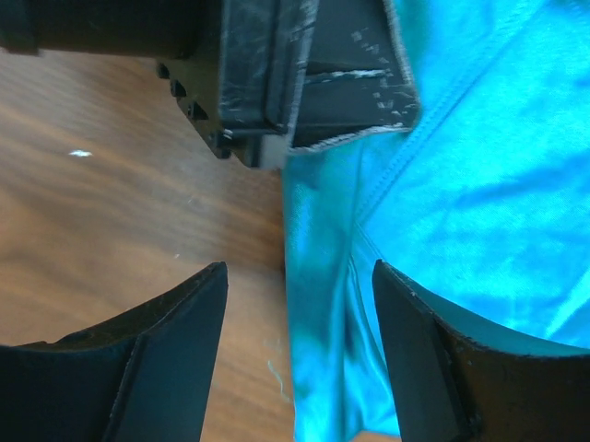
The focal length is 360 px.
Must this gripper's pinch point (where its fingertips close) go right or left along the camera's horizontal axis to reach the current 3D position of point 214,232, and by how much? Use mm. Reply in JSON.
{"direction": "left", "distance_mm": 44}

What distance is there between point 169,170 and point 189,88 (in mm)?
88

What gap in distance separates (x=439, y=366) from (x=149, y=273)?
0.523 ft

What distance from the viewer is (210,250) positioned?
0.189 m

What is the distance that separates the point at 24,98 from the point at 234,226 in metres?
0.113

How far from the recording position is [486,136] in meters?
0.171

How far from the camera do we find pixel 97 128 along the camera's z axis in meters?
0.170

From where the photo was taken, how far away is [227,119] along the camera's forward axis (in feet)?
0.262

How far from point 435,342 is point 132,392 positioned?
0.064 meters

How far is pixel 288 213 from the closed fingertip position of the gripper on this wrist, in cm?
3.4

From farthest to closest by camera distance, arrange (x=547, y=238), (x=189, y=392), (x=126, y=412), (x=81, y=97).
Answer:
(x=547, y=238)
(x=81, y=97)
(x=189, y=392)
(x=126, y=412)

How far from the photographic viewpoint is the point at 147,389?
0.246 ft

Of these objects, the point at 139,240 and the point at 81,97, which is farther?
the point at 139,240

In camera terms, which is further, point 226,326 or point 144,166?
point 226,326

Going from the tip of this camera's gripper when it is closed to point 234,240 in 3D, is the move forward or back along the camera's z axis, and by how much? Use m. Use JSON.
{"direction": "forward", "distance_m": 0.038}

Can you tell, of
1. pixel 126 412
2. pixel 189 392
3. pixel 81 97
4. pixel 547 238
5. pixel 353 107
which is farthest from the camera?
pixel 547 238

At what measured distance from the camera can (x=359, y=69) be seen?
0.406 feet

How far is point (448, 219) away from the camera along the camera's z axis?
18.4 cm

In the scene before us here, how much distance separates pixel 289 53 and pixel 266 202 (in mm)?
105

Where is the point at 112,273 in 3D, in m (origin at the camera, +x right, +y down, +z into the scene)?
(-0.102, 0.025, 0.193)

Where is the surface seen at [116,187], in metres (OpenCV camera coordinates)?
(-0.092, -0.020, 0.179)

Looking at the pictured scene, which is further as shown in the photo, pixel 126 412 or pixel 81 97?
pixel 81 97

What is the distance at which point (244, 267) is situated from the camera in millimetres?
192

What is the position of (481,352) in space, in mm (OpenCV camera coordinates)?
(32, 22, 63)

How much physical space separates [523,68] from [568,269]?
108 mm

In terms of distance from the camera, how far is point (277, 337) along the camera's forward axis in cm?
20.5

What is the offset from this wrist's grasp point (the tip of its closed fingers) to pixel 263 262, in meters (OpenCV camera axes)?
(-0.019, 0.001, 0.042)
